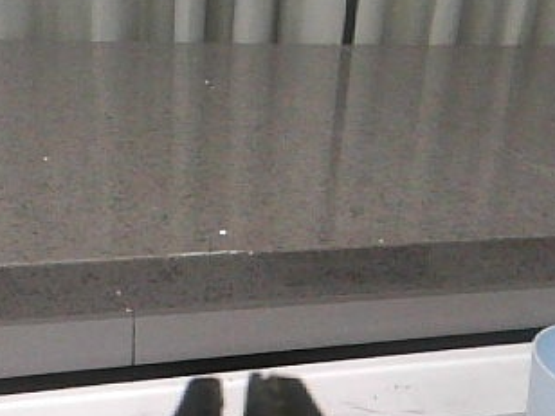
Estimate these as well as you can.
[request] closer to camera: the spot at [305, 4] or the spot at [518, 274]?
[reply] The spot at [518, 274].
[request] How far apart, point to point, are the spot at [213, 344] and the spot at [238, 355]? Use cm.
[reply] Around 2.3 centimetres.
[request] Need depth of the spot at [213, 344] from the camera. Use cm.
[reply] Around 61.6 centimetres.
